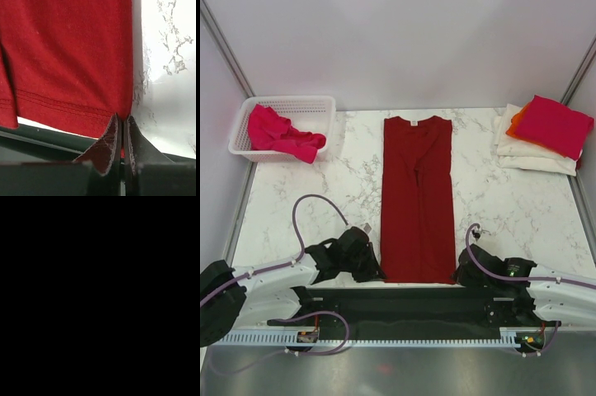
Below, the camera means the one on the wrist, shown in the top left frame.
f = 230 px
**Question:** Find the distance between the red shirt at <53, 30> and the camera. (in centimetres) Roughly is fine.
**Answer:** 15 centimetres

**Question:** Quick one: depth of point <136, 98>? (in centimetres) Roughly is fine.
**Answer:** 14 centimetres

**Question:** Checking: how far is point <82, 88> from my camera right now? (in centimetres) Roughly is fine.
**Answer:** 15 centimetres

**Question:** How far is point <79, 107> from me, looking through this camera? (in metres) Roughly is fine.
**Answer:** 0.16 metres

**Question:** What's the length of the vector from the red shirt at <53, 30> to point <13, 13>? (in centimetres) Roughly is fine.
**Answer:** 4 centimetres

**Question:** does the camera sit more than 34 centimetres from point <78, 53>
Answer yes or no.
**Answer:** no

